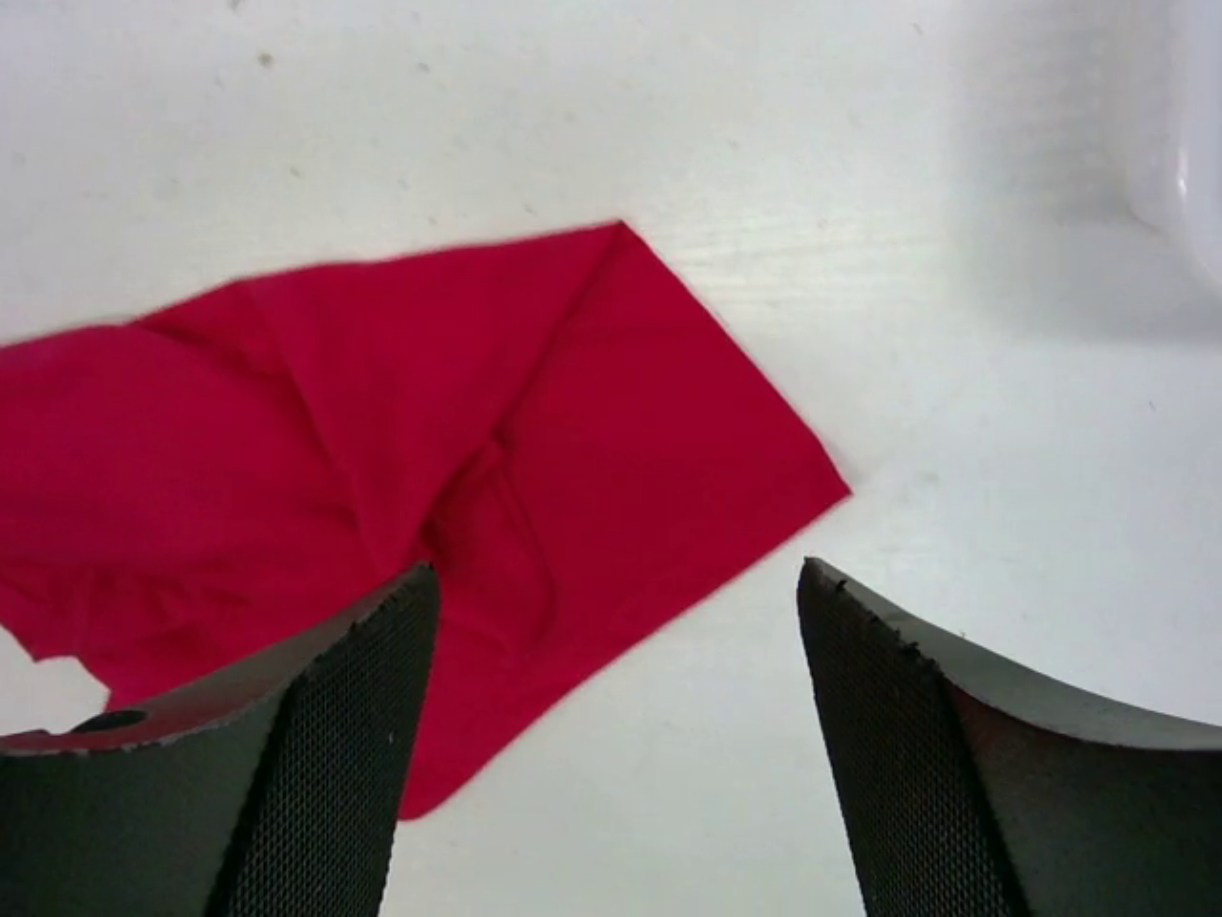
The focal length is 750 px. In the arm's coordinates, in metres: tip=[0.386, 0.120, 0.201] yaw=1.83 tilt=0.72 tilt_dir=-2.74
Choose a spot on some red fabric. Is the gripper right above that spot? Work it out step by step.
Red fabric: pixel (527, 415)
Where the gripper would land: (675, 442)
Offset right in the image ≈ -0.066 m
Offset up in the image ≈ 0.012 m
Image right, in the arm's axes = (cos(yaw), sin(yaw)) = (cos(1.83), sin(1.83)) = (-0.256, 0.967)
Image up, in the arm's axes = (-sin(yaw), cos(yaw)) = (-0.967, -0.256)
Move = offset right * image right + offset up * image up = -0.066 * (-0.256, 0.967) + 0.012 * (-0.967, -0.256) = (0.005, -0.067) m
Target = tip + move = (0.386, 0.120) + (0.005, -0.067) = (0.391, 0.053) m
Length of the move = sqrt(0.005^2 + (-0.067)^2) = 0.067 m
Lined up (within 0.02 m)? 0.067 >= 0.02, so no
